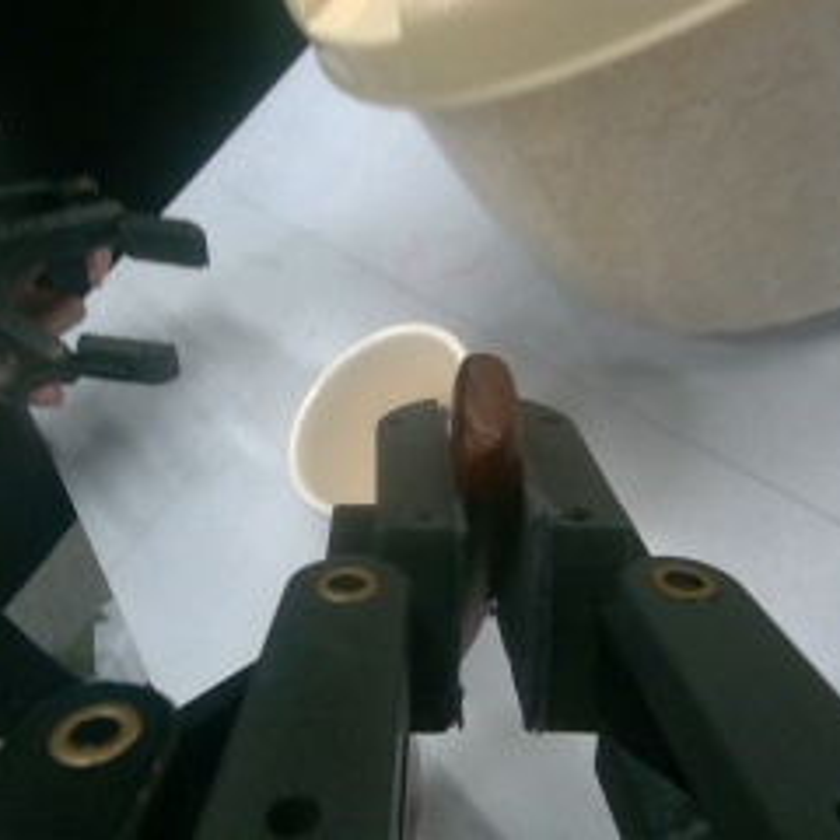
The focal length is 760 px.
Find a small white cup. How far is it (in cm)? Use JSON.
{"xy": [393, 372], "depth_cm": 24.0}
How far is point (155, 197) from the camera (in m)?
1.127
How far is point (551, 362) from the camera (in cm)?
28.1
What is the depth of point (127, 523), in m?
0.386
